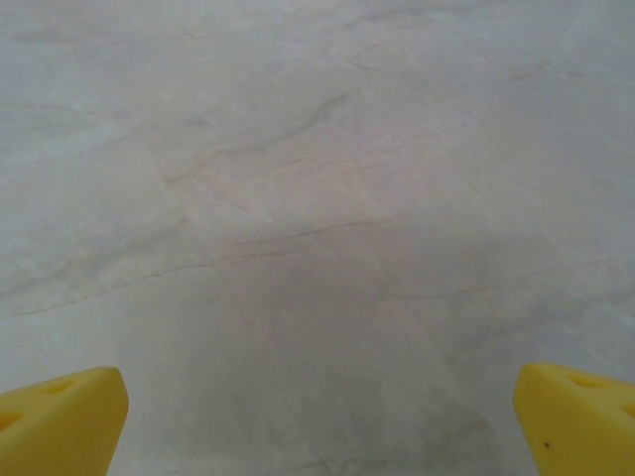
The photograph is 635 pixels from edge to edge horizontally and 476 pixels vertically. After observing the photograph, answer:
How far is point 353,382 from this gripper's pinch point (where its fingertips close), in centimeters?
4.8

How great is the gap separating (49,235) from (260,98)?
4.50 inches

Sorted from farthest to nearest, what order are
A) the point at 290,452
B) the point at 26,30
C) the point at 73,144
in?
the point at 26,30 → the point at 73,144 → the point at 290,452

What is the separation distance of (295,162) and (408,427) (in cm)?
11.5

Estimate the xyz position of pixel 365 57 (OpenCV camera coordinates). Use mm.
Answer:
(27, -93, 199)

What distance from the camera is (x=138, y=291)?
0.155m

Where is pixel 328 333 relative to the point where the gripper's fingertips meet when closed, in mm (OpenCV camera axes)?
(4, 0, 51)

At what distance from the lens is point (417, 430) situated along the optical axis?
0.129m

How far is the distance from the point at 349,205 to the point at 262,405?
8.5 cm

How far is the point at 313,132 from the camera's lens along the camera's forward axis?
0.181 m

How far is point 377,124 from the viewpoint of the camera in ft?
0.594

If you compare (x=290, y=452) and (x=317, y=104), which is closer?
(x=290, y=452)

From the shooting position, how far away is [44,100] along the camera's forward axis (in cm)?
20.0

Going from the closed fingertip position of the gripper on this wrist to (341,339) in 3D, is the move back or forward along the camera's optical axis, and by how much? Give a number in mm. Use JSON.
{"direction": "forward", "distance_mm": 50}

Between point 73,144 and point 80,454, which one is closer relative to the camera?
point 80,454

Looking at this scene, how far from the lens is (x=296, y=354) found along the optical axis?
5.58 inches

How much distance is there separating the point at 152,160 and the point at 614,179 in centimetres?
20.3

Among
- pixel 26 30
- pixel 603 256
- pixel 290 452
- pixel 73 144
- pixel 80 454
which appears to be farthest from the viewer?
pixel 26 30

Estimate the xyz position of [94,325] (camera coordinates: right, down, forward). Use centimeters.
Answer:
(-8.5, 3.4, 15.1)

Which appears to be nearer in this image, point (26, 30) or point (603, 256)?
point (603, 256)

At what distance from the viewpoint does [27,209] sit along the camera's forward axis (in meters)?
0.174

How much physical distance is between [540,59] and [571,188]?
2.90 inches

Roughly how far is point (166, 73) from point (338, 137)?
10.0 cm

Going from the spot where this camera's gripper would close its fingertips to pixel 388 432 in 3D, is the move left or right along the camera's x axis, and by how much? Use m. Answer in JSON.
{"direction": "right", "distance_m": 0.024}

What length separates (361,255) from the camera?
6.13 inches

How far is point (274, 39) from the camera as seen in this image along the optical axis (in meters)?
0.208

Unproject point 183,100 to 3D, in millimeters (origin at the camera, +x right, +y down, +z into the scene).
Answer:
(-65, -70, 194)
